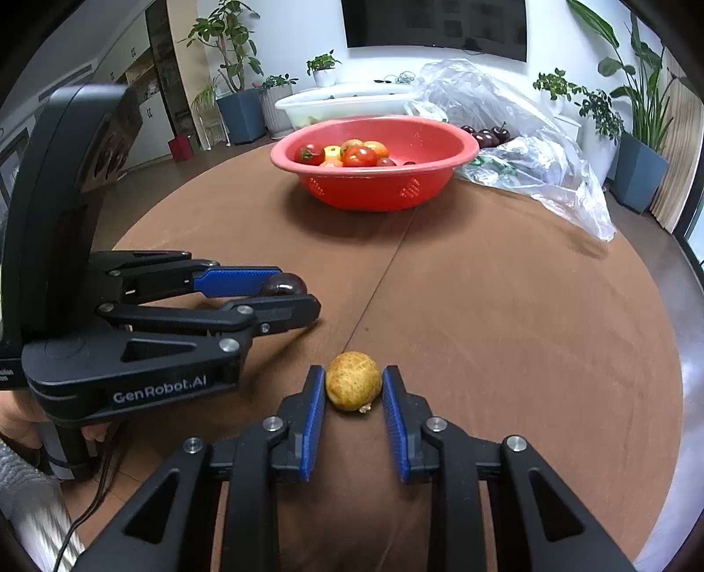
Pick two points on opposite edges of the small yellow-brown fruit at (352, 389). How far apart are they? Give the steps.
True size ≈ 2.8 cm
Endpoints: (351, 412), (356, 351)
Size in pixels = √((356 - 351)² + (412 - 351)²) = 61 px
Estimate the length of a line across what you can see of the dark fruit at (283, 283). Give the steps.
True size ≈ 2.5 cm
Endpoints: (263, 284), (305, 283)
Size in pixels = √((305 - 263)² + (284 - 283)²) = 42 px
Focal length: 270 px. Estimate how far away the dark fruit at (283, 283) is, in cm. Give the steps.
Depth = focal length × true size / size in pixels = 270 × 2.5 / 42 = 16.1 cm
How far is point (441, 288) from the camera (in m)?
0.17
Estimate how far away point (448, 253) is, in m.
0.19
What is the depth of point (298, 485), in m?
0.10
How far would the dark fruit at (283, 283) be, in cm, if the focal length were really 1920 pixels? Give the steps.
Depth = focal length × true size / size in pixels = 1920 × 2.5 / 42 = 114.3 cm
